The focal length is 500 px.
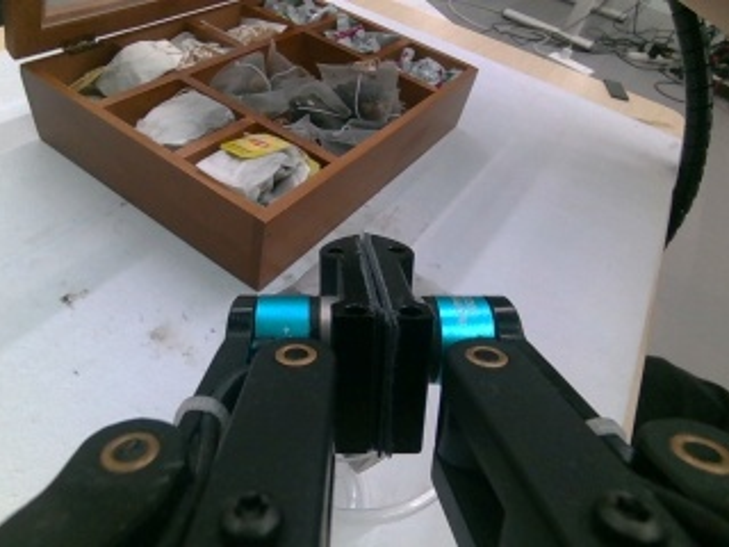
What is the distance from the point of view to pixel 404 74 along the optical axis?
14.28 inches

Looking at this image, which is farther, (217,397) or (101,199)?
(101,199)

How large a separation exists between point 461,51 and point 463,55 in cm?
1.1

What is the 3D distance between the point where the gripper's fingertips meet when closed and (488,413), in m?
0.053

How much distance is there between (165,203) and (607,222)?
1.017 ft

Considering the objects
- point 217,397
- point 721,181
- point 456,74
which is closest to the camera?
point 217,397

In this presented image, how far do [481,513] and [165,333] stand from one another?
7.68 inches

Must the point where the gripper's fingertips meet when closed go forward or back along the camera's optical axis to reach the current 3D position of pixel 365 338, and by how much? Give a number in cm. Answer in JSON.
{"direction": "back", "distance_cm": 2.6}

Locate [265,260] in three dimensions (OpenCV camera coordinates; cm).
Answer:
(-5.0, -0.6, 24.6)

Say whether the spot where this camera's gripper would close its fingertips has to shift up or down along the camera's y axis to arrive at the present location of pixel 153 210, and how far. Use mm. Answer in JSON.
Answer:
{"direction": "up", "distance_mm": 44}

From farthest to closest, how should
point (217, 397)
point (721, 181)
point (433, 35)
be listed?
1. point (721, 181)
2. point (433, 35)
3. point (217, 397)

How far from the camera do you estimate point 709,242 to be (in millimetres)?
1609

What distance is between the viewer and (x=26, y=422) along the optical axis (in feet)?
0.623

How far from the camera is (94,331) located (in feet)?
0.736

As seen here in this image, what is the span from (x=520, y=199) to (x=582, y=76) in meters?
0.333

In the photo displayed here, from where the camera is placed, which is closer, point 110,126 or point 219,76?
point 110,126

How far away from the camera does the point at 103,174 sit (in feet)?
0.932

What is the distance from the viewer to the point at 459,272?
30.8cm

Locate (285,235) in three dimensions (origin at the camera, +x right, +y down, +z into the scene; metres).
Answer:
(-0.041, -0.019, 0.252)

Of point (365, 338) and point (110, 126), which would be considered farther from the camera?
point (110, 126)

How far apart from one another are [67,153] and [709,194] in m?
2.064

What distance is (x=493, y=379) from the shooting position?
0.071m

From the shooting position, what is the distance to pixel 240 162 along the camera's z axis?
24.8 cm

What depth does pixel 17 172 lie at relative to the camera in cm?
28.3

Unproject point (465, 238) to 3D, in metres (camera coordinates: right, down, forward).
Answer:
(0.066, -0.023, 0.332)

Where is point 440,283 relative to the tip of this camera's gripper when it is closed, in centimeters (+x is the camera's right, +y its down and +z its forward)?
(4.5, -0.1, 18.4)

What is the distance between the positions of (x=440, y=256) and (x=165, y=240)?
16.6cm
